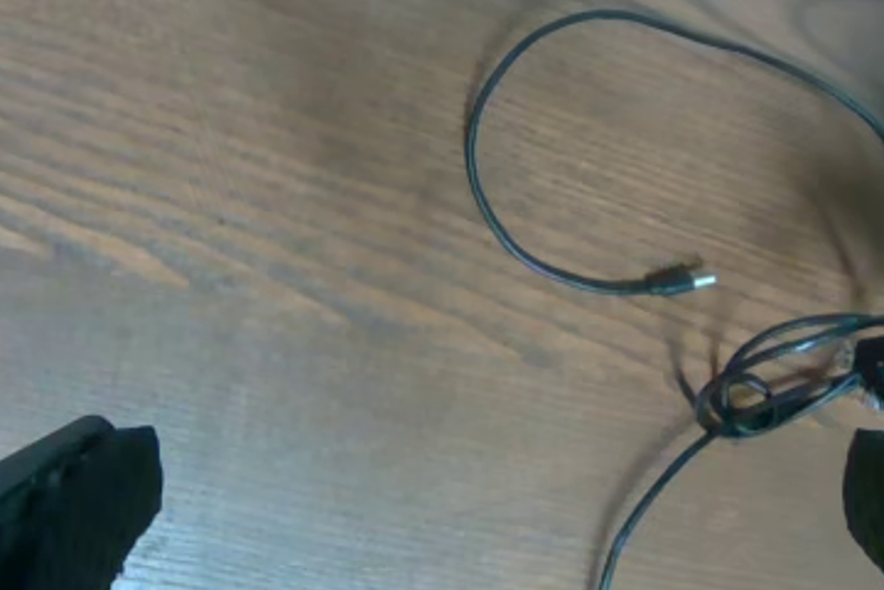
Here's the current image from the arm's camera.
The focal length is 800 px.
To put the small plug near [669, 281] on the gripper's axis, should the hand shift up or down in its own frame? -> down
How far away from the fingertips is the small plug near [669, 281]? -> 349 millimeters
